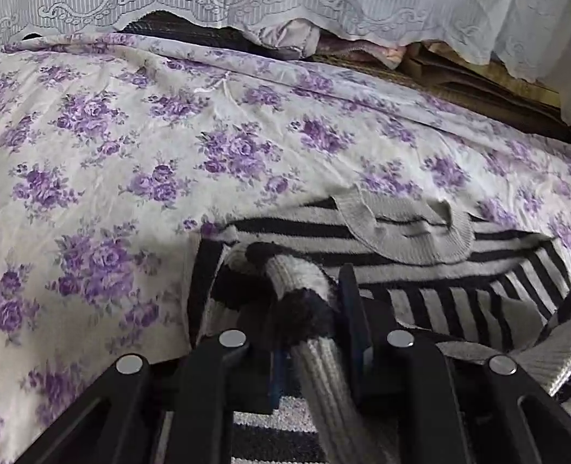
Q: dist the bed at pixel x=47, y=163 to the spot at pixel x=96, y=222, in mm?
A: Best guess: 79 mm.
